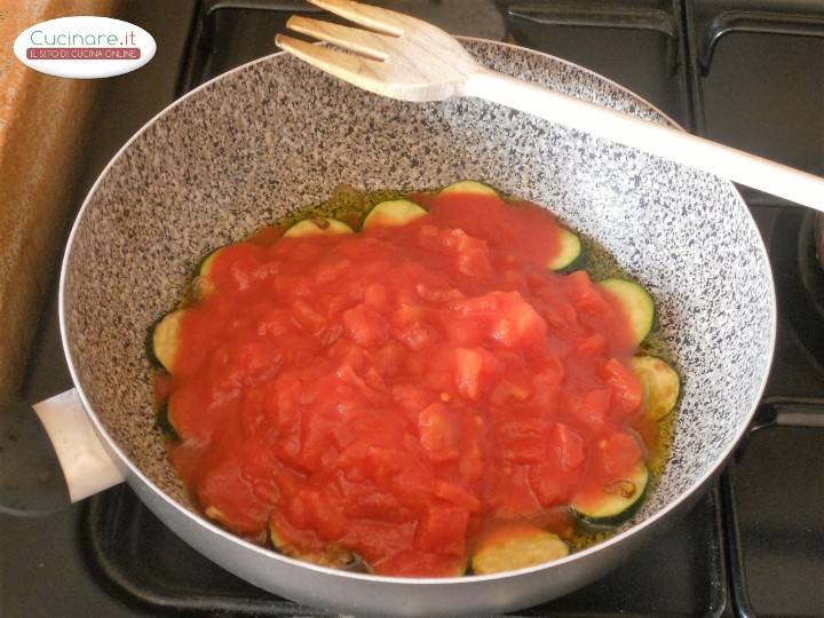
The sliced zucchini ring at <516, 548> — depth? (Unit: inches) No need to be exact. Leave out the unit. Answer: 23
Which one is more distant from the lens: the surface at <203, 131> or the pan rim? Answer: surface at <203, 131>
Depth to the surface at <618, 219>, please. (Unit: inches) No need to be exact. Leave out the unit. Answer: 27
Please tell me the depth of the surface at <308, 81> as seen from the camera. (Unit: inches) No need to be exact. Leave out the unit. Answer: 27
Would the surface at <493, 141> be more than 10 in from the camera in this shot? Answer: yes
If you measured straight from the pan rim at <413, 580> to the sliced zucchini ring at <516, 548> with a ruler, what would you get? (Unit: inches) No need to be exact. Leave out the unit. Answer: 4
